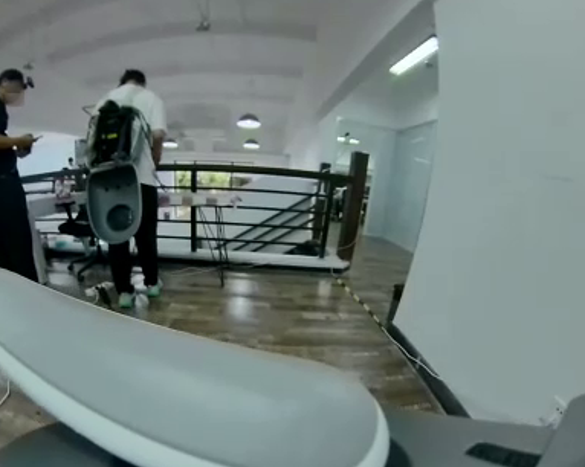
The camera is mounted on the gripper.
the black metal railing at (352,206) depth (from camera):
2.40 m
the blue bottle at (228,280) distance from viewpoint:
Can't see any blue bottle
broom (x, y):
Broom not found
